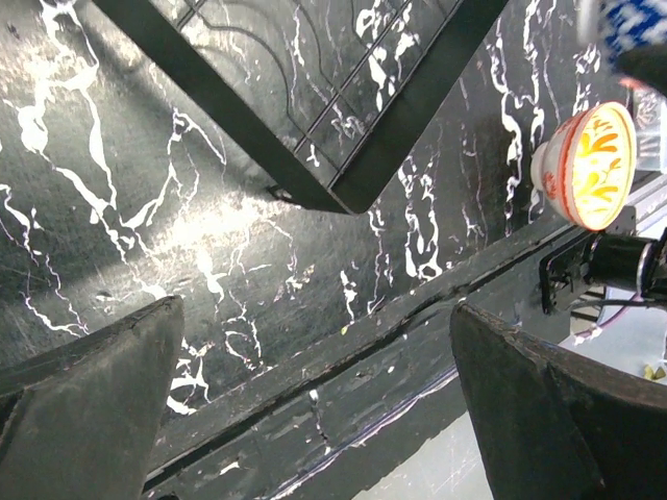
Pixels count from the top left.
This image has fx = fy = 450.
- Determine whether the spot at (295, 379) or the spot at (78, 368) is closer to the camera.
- the spot at (78, 368)
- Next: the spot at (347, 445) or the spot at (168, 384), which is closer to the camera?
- the spot at (168, 384)
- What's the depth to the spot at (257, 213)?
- about 0.288 metres
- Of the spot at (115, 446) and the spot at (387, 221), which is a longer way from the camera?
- the spot at (387, 221)
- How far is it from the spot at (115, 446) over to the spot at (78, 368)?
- about 0.025 metres
